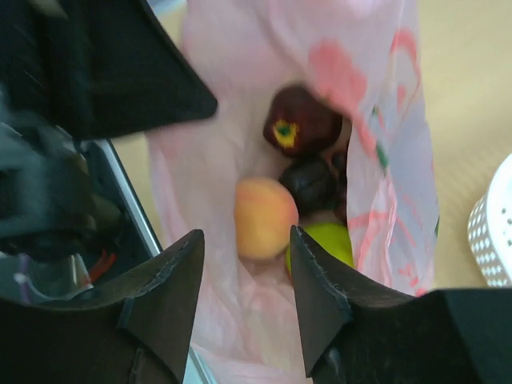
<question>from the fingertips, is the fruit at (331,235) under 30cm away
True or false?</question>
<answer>True</answer>
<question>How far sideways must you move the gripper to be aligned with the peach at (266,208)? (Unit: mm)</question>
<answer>About 13mm to the right, I think.</answer>
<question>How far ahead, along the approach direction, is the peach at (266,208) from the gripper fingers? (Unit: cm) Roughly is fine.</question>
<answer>8cm in the pointing direction.</answer>
